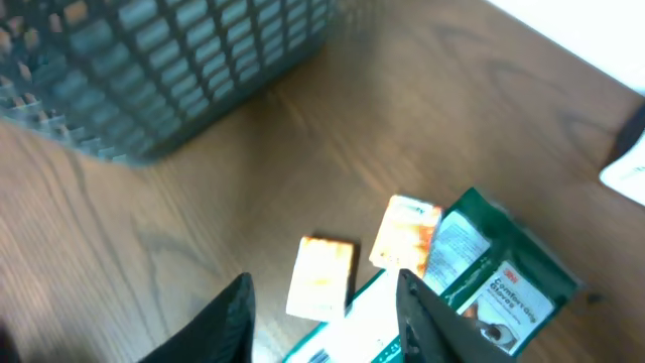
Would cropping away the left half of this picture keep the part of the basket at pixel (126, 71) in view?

no

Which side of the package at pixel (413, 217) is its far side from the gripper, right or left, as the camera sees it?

right

